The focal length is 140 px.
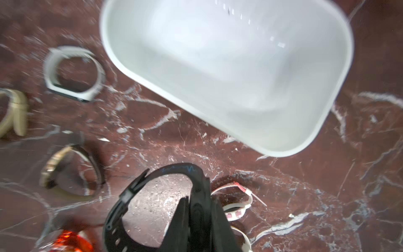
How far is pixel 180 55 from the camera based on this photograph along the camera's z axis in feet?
0.646

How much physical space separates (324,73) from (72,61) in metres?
0.323

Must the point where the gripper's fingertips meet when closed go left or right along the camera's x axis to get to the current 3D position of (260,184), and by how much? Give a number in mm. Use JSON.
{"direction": "right", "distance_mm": 95}

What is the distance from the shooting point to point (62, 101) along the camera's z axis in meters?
0.195

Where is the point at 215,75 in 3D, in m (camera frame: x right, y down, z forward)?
(0.025, -0.064, 0.201)

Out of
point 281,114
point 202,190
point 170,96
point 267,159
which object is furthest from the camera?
point 267,159

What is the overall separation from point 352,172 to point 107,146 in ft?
1.245

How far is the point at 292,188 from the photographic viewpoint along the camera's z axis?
0.220 m

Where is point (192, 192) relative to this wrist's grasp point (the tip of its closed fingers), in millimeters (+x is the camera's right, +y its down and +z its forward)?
(-4, -13, -11)

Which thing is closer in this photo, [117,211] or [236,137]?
[117,211]

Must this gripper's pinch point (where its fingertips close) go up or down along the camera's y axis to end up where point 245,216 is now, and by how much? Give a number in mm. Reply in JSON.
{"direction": "down", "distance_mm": 81}

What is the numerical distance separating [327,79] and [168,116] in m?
0.198

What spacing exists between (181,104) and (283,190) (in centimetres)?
20.4

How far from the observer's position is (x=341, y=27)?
5.93 inches

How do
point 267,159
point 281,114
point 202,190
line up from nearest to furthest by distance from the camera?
point 202,190 < point 281,114 < point 267,159

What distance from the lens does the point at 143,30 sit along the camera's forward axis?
18.3cm

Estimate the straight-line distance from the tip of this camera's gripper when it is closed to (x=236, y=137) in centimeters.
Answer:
7.3

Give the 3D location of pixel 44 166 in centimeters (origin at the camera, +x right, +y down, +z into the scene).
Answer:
(-21.2, 5.5, 19.5)

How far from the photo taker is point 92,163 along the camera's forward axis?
7.21 inches

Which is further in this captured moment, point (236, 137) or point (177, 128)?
point (177, 128)

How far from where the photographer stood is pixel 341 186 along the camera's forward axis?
0.740ft

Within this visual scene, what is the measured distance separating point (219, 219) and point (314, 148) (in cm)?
22.7

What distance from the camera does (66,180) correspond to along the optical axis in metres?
0.198

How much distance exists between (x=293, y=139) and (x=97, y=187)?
24.5 cm

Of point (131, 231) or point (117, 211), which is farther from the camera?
point (131, 231)

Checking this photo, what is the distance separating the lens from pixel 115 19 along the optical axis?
0.472ft

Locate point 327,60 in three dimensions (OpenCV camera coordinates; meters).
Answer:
(0.151, -0.069, 0.164)
